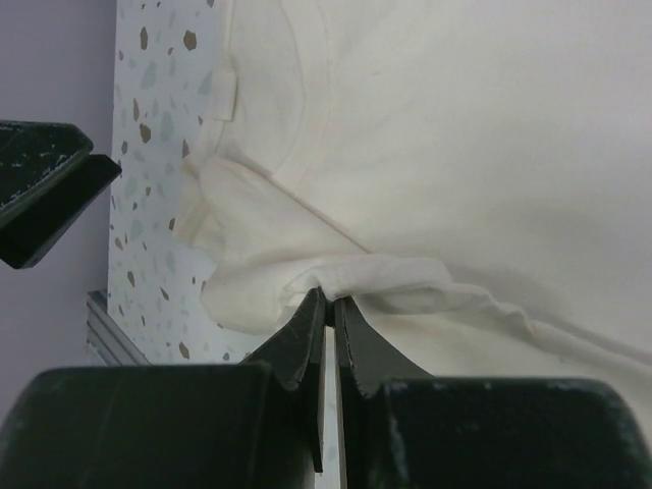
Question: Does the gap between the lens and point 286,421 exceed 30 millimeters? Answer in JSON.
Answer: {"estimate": true}

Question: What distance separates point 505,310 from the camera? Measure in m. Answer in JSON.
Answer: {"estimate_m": 0.181}

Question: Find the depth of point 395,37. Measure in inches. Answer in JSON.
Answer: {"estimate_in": 7.8}

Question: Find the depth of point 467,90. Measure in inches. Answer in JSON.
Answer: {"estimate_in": 7.1}

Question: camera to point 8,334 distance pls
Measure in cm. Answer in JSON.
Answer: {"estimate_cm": 46.3}

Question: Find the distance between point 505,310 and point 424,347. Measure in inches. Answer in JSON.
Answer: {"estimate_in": 2.0}

